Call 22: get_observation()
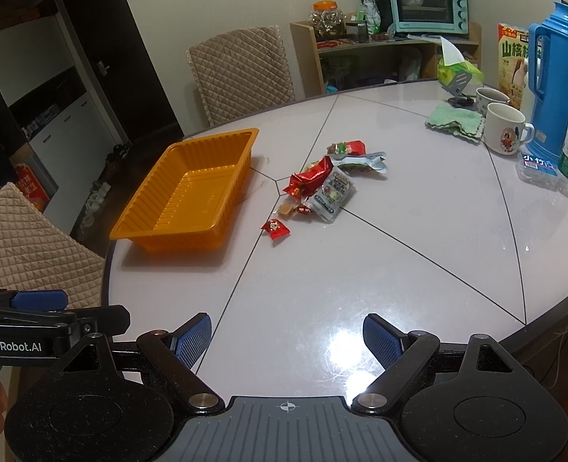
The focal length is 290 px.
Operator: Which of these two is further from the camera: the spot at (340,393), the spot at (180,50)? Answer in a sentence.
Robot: It would be the spot at (180,50).
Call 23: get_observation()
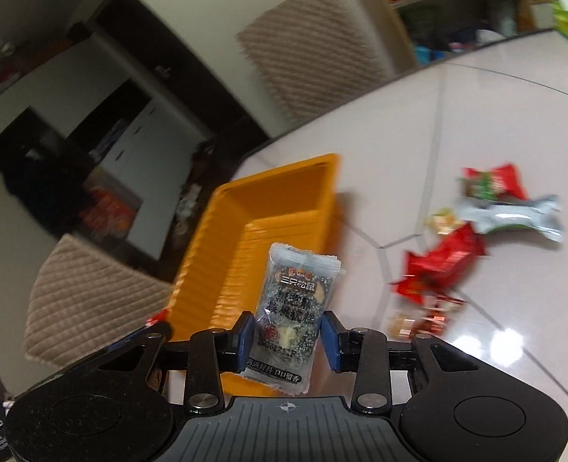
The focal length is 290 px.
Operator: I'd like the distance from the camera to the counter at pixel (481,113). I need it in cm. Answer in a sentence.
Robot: The depth is 31 centimetres.
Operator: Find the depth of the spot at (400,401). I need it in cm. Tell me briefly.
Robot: 19 centimetres from the camera.
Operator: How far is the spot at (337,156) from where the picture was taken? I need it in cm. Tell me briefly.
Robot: 32 centimetres.
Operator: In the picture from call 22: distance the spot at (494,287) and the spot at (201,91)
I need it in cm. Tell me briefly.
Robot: 133 centimetres or so.
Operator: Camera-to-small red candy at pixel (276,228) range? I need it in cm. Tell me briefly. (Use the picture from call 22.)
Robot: 42 centimetres from the camera.
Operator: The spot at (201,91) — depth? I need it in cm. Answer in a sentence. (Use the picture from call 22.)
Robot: It's roughly 120 centimetres from the lens.
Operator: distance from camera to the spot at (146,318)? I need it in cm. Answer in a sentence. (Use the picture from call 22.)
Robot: It's 38 centimetres away.
